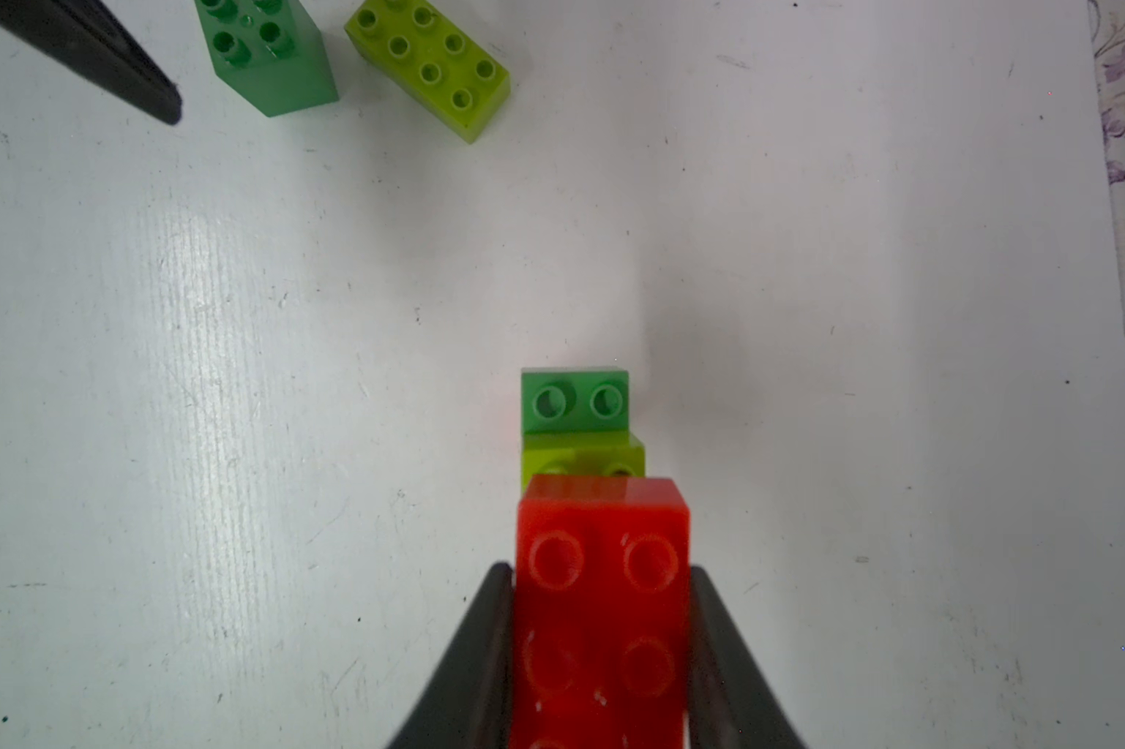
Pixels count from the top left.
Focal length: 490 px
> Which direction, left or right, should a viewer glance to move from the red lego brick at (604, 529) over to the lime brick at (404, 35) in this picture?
left
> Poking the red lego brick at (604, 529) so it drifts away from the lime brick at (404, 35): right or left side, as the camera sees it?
left
